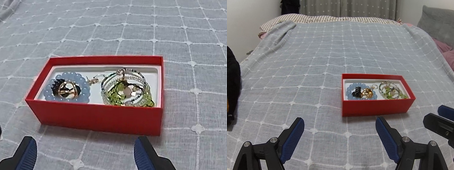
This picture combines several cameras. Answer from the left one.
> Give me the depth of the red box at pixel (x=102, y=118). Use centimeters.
24.1 cm.
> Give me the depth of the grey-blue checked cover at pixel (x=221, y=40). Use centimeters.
34.1 cm.
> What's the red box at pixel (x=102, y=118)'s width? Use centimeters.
11.2 cm.
